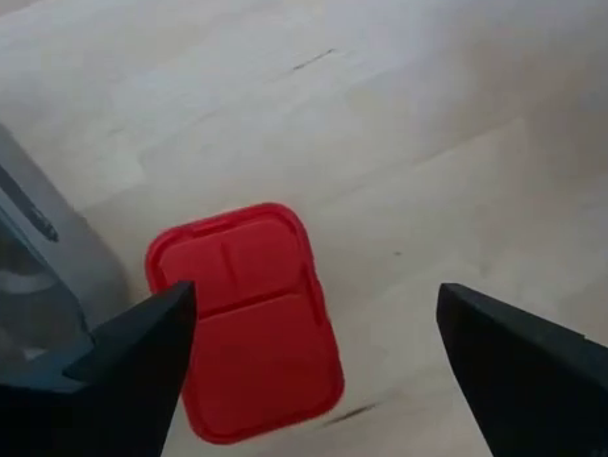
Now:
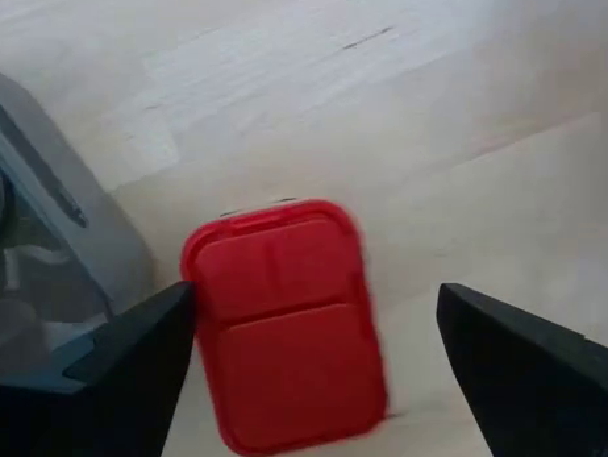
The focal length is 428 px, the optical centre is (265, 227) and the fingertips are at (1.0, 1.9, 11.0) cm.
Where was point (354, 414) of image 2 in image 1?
[306, 394]
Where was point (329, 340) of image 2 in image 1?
[281, 327]
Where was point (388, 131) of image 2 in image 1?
[337, 142]
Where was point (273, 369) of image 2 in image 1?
[232, 357]
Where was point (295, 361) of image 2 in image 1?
[252, 348]
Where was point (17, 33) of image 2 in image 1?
out of view
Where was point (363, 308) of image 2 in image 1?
[314, 298]
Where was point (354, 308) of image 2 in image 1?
[306, 298]
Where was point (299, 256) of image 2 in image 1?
[253, 253]
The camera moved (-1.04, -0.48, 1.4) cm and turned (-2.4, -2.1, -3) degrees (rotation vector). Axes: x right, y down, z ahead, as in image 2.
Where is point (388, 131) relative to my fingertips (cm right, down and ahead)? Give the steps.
In image 1: (337, 142)
Lens distortion: small
With the camera's turn undone = (337, 142) rotated by (2.4, 2.1, 3) degrees = (359, 127)
Shift in x = 359 - 388 = -29 px
Pixels from centre = 359 - 265 = 94 px
Depth = (focal length · move right - pixels from centre · move ahead) / shift = (428 · (-1.04) - 94 · 1.4) / (-29) = (-445.12 - 131.6) / (-29) = -576.72 / (-29) = 19.9 cm
Right of the camera = (x - centre x) · depth / focal length = (388 - 265) · 19.9 / 428 = 5.7 cm
Down from the camera = (y - centre y) · depth / focal length = (131 - 227) · 19.9 / 428 = -4.5 cm
Offset = (right, down, depth) - fingertips = (5.7, -4.5, 19.9) - (1.0, 1.9, 11.0) = (4.7, -6.4, 8.9) cm
Between the fingers? no
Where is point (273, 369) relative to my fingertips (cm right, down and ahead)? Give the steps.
In image 1: (232, 357)
Lens distortion: small
With the camera's turn undone = (232, 357) rotated by (2.4, 2.1, 3) degrees = (242, 336)
Shift in y = 336 - 369 = -33 px
Pixels from centre = 336 - 227 = 109 px
Depth = (focal length · move down - pixels from centre · move ahead) / shift = (428 · (-0.48) - 109 · 1.4) / (-33) = (-205.44 - 152.6) / (-33) = -358.04 / (-33) = 10.8 cm
Right of the camera = (x - centre x) · depth / focal length = (273 - 265) · 10.8 / 428 = 0.2 cm
Down from the camera = (y - centre y) · depth / focal length = (369 - 227) · 10.8 / 428 = 3.6 cm
Offset = (right, down, depth) - fingertips = (0.2, 3.6, 10.8) - (1.0, 1.9, 11.0) = (-0.8, 1.7, -0.2) cm
Between the fingers? maybe
